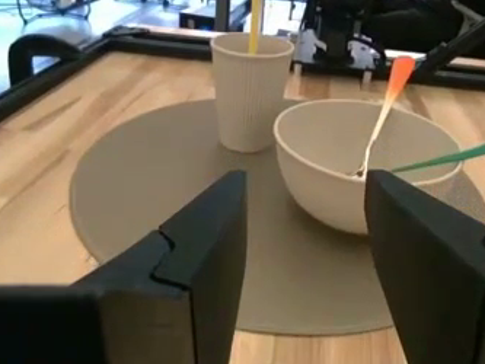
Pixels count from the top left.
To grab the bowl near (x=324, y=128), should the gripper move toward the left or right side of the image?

right

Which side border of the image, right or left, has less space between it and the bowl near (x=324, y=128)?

right

